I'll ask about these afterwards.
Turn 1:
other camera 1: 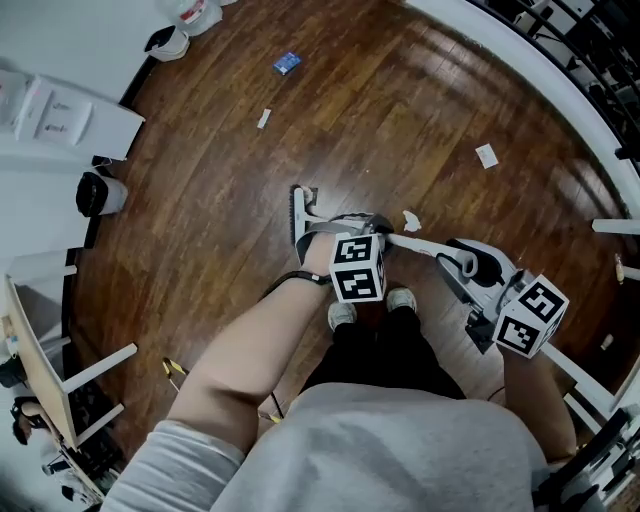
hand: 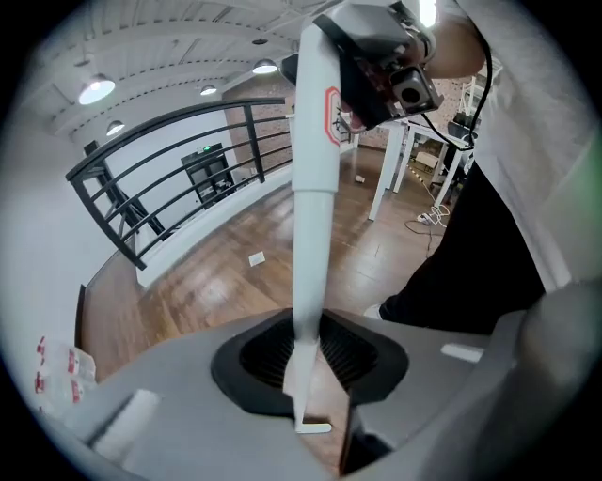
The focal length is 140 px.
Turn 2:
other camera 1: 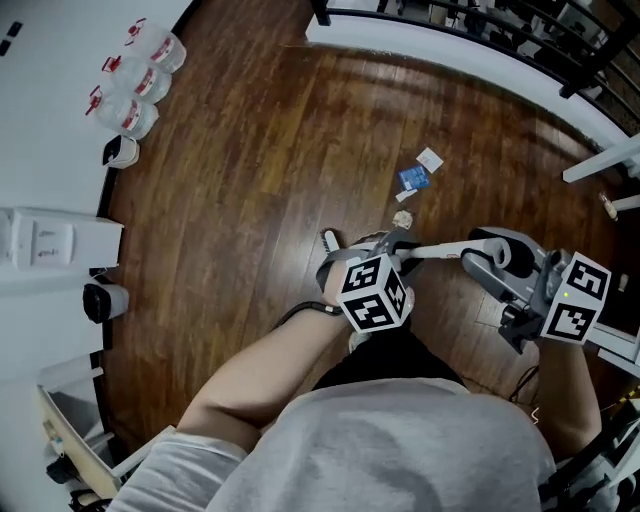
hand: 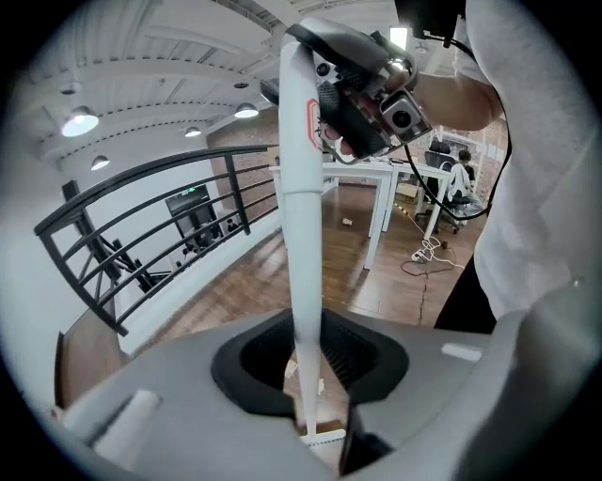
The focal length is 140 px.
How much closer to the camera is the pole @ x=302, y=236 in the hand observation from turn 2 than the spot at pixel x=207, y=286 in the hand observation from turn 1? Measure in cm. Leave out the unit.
67.1

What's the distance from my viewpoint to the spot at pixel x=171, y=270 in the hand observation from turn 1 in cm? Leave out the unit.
84.8

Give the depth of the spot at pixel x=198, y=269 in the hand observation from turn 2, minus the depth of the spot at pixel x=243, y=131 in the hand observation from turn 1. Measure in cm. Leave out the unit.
-361.5

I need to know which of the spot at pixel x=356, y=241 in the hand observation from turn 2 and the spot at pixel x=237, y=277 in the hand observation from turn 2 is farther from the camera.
spot at pixel x=356, y=241 in the hand observation from turn 2

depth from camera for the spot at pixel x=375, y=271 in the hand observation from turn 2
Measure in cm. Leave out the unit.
102.6

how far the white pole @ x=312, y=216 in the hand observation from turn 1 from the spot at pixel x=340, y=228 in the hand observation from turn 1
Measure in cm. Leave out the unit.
100.2

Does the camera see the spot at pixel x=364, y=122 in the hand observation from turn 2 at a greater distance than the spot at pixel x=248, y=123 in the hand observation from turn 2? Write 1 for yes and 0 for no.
0

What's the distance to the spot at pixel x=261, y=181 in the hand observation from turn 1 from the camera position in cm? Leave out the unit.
148.9

